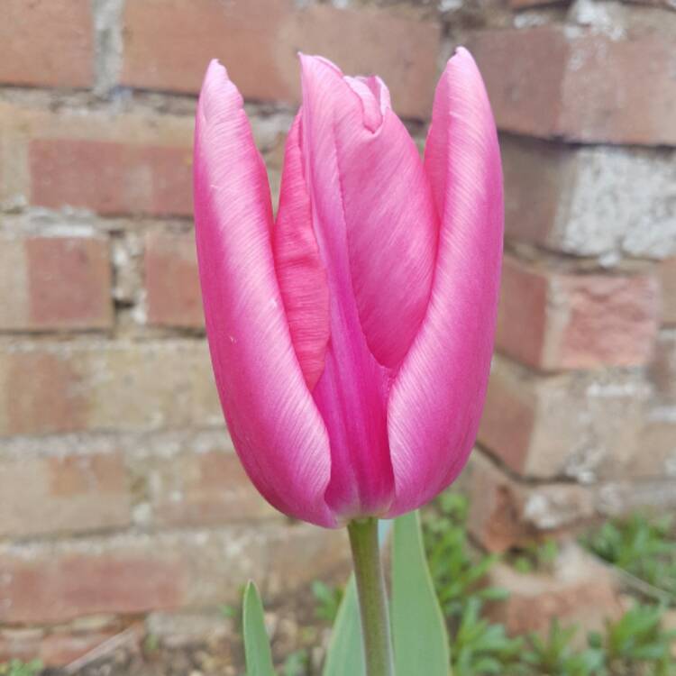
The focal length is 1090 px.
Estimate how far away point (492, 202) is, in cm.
15.9
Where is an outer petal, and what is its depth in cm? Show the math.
Pixel: (456, 294)
Edges: (427, 499), (470, 56)
Size in the image = √((470 − 427)² + (499 − 56)²) = 445 px
True size ≈ 6.5 cm
Depth = focal length × true size / size in the image = 1090 × 6.5 / 445 = 15.9 cm
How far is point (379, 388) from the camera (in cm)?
16.4
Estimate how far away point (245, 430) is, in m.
0.160
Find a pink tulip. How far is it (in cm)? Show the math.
Pixel: (350, 290)
Edges: (346, 521), (353, 77)
Size in the image = √((353 − 346)² + (521 − 77)²) = 444 px
True size ≈ 6.4 cm
Depth = focal length × true size / size in the image = 1090 × 6.4 / 444 = 15.7 cm
